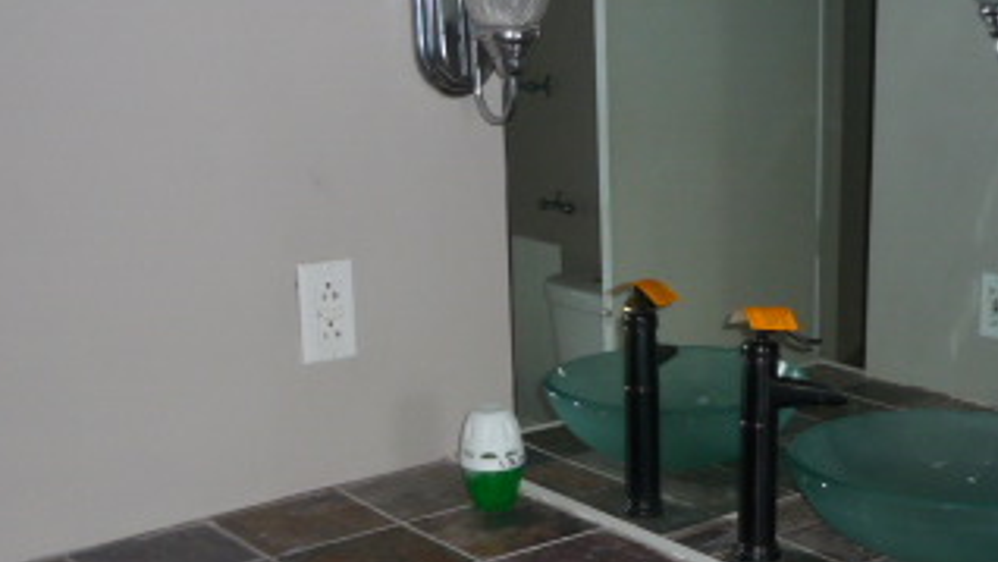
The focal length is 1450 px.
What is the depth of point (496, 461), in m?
1.611
